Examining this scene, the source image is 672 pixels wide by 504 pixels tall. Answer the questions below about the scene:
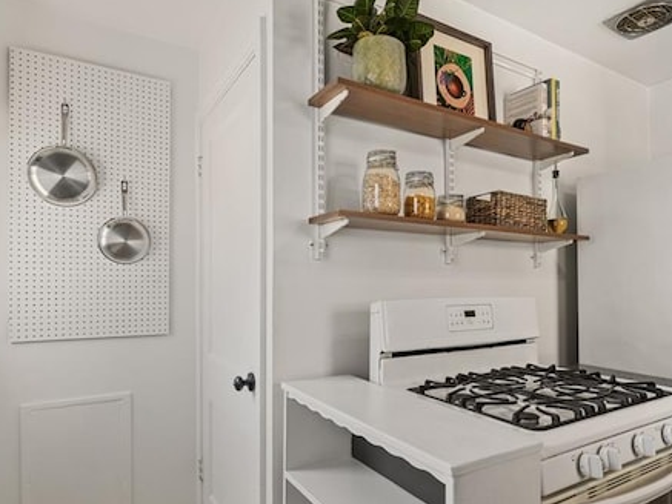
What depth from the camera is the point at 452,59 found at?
192cm

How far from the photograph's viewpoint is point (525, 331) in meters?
1.85

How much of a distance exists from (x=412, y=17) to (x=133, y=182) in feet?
5.10

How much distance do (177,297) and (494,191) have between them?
5.35ft

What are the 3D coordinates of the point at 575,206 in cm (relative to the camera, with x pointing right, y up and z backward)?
(121, 23, -234)

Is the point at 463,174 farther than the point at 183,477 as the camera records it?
No

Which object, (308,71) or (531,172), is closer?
(308,71)

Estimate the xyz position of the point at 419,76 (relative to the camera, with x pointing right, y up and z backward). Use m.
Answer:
(0.31, 0.64, -1.77)

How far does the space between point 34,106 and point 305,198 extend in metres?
1.41

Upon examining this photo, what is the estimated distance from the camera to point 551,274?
7.31 feet

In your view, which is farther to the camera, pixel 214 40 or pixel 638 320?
pixel 214 40

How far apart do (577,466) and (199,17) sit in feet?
7.61

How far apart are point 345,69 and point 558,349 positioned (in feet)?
5.26

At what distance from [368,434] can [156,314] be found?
1.67 m

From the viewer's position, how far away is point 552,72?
230 centimetres

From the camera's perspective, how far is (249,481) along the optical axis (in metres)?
1.78

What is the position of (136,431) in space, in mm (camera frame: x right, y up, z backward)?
(-957, -868, -2381)

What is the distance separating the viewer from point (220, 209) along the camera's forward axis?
2.23 metres

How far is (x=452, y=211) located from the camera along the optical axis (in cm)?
169

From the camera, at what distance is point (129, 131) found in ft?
7.97

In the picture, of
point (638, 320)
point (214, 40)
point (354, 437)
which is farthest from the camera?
point (214, 40)

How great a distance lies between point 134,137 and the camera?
244 cm

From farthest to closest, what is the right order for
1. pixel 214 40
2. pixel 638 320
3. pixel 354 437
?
pixel 214 40, pixel 638 320, pixel 354 437
